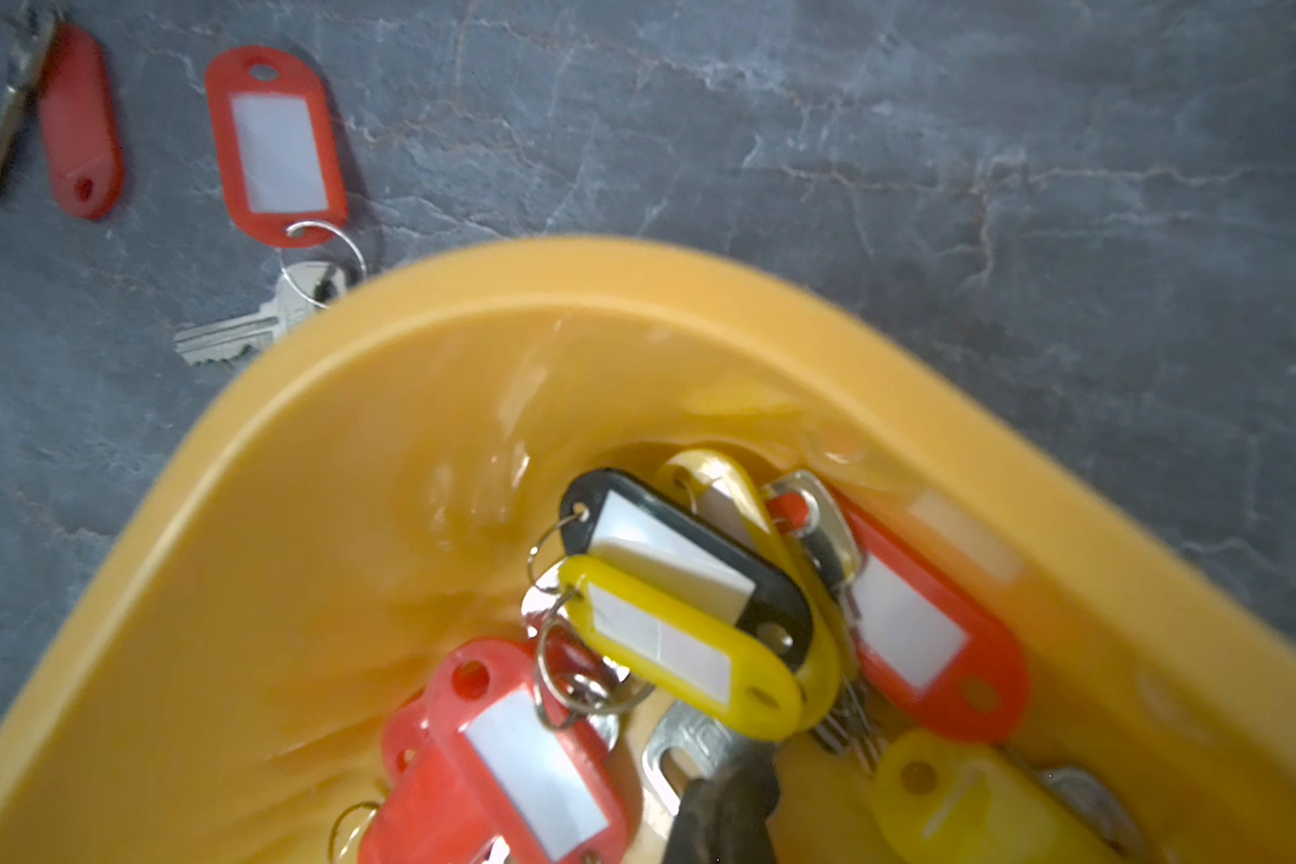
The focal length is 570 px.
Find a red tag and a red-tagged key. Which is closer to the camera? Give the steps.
Red tag: at (264, 91), depth ≈ 12.7 cm
Red-tagged key: at (73, 102), depth ≈ 14.8 cm
Compare the depths: 12.7 < 14.8
Answer: red tag
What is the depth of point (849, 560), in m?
0.090
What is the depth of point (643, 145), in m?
0.116
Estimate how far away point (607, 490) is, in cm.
9.4
